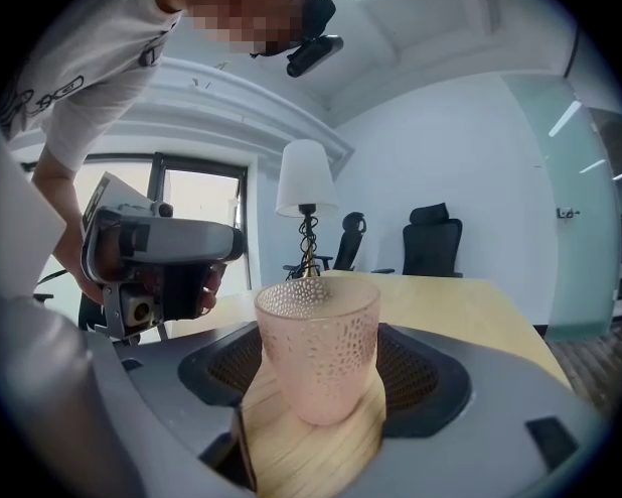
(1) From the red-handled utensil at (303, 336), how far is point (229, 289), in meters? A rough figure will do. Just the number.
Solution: not visible
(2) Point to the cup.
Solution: (317, 341)
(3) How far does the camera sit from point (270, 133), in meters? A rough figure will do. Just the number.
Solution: 1.3
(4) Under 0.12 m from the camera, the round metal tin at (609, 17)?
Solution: no round metal tin in view
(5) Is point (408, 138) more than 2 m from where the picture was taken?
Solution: no
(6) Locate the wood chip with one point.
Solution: no wood chip in this image
